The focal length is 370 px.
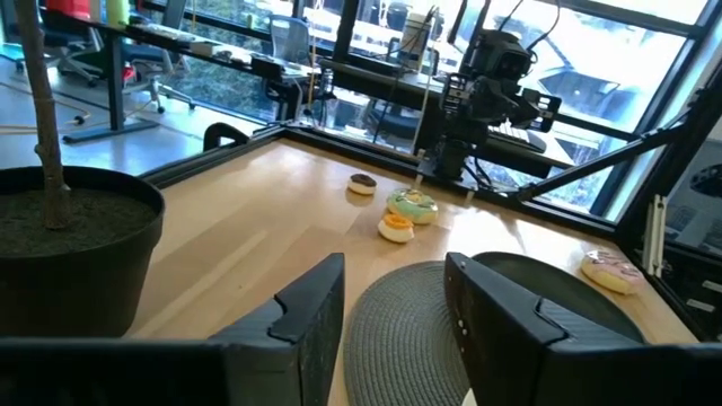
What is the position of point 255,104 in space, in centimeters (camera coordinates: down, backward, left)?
(-90.9, -323.0, 96.4)

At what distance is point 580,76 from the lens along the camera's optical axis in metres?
3.033

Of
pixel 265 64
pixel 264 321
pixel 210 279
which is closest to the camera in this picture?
pixel 264 321

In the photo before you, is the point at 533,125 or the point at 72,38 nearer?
the point at 533,125

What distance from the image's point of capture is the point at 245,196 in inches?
20.24

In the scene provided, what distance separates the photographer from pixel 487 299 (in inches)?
3.06

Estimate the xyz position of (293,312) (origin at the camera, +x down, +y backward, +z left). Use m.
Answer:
(0.019, -0.067, 0.013)

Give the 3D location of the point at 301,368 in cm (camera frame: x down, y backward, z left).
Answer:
(2.5, -5.6, 1.0)

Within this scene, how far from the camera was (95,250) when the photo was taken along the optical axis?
0.206m

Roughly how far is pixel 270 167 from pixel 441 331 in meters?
0.416

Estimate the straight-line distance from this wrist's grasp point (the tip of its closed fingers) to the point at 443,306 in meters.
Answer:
0.306

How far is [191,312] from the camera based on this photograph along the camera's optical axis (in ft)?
0.992

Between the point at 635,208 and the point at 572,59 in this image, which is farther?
the point at 572,59

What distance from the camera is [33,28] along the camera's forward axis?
0.177m

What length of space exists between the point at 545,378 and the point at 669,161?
78.1 cm

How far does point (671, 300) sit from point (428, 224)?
37.0 centimetres

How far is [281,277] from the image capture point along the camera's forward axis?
372mm

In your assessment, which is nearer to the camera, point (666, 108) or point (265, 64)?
point (265, 64)

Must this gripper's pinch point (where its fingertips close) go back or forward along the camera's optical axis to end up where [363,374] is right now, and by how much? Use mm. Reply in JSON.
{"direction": "forward", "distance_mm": 175}

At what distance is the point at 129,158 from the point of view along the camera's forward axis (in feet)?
7.304

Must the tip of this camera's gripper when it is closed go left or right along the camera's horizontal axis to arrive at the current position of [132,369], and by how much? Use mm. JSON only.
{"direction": "left", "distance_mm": 32}

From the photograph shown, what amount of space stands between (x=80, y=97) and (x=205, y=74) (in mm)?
962

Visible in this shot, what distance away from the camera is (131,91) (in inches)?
114.66

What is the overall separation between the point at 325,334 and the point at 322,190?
0.532 meters

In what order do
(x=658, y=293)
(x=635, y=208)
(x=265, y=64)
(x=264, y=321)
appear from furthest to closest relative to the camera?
(x=265, y=64) > (x=635, y=208) > (x=658, y=293) > (x=264, y=321)

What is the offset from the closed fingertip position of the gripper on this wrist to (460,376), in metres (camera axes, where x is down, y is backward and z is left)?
(0.124, -0.198, -0.072)

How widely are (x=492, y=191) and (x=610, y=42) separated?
3.031 m
